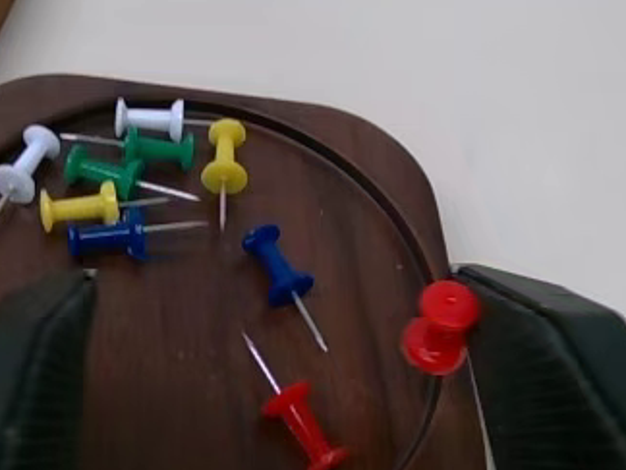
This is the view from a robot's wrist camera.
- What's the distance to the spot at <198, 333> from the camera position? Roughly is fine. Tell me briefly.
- Around 13 centimetres.
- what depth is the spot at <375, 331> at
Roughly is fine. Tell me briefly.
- Roughly 14 centimetres from the viewpoint.
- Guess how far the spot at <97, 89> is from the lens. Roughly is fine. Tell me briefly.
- Roughly 15 centimetres from the viewpoint.
